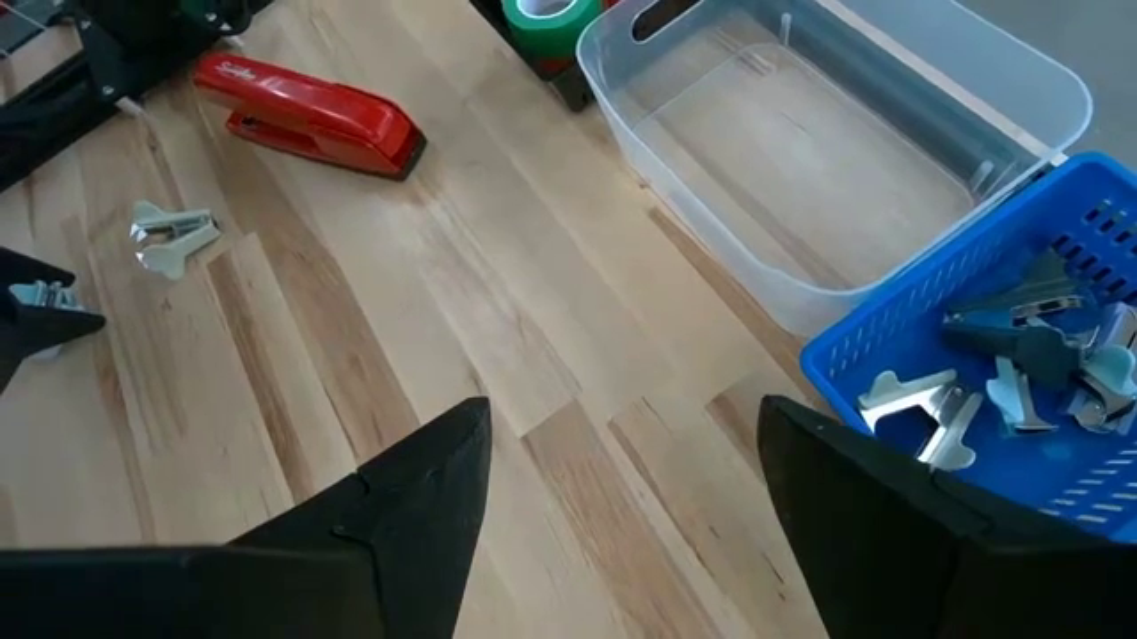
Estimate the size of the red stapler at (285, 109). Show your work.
Actual size ≈ 17.0 cm
Edges: (198, 86), (424, 148)
Size in pixels = √((424 - 198)² + (148 - 86)²) = 234 px
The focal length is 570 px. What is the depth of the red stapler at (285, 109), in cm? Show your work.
Depth = focal length × actual size / size in pixels = 570 × 17.0 / 234 = 41.4 cm
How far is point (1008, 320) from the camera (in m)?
0.253
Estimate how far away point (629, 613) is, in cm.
27.1
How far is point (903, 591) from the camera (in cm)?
6.7
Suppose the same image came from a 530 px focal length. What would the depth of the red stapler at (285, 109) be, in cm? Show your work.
Depth = focal length × actual size / size in pixels = 530 × 17.0 / 234 = 38.5 cm
